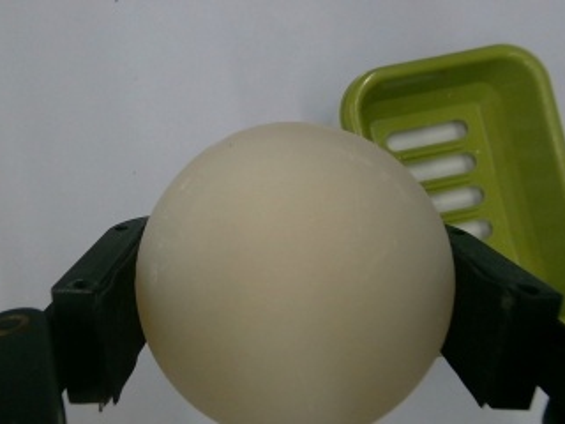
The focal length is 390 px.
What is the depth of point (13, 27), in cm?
21.3
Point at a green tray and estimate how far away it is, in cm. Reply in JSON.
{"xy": [456, 110], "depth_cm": 19.3}
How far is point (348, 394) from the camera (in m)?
0.065
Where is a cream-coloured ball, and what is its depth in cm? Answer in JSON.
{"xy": [295, 264], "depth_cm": 6.4}
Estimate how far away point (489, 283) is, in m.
0.068
